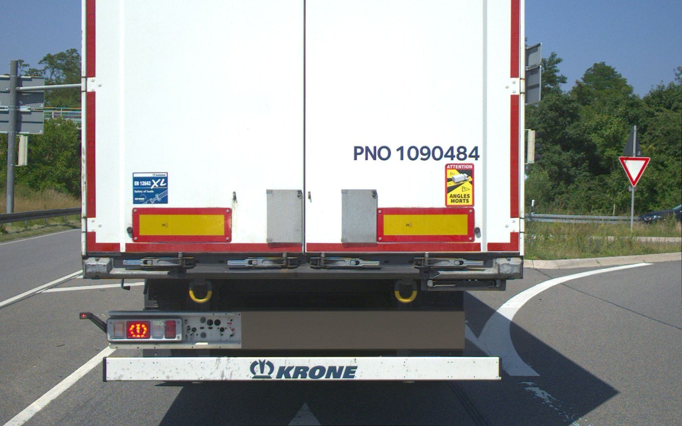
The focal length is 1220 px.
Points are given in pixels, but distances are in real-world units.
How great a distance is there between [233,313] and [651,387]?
3.36 meters

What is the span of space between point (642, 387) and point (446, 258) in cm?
348

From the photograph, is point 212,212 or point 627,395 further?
point 627,395

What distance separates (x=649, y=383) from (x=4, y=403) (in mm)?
5093

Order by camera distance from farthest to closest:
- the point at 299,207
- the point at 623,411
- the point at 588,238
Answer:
the point at 588,238
the point at 623,411
the point at 299,207

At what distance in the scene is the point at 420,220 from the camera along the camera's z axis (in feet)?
22.9

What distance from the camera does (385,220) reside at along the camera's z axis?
276 inches

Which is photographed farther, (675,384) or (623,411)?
(675,384)

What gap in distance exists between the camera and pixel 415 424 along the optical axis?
788 centimetres

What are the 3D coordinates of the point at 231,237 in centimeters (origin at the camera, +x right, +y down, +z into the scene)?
(-62, 16, 696)

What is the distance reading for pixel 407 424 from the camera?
7.75m

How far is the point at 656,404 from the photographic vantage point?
8950mm

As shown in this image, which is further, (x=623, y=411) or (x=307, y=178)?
(x=623, y=411)

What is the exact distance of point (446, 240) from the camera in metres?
7.00

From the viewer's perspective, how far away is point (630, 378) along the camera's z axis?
10199mm

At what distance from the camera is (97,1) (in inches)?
273

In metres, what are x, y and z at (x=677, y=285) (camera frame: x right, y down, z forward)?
(5.81, 1.30, 20.90)

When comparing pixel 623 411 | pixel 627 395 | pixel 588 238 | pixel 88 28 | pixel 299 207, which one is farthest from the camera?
pixel 588 238

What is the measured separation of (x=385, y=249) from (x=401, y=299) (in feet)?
6.63

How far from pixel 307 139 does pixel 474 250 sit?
3.95 ft

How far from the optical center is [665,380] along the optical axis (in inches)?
400

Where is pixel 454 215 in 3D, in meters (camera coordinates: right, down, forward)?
(0.67, 0.04, 7.03)

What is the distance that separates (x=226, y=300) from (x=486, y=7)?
2866 millimetres
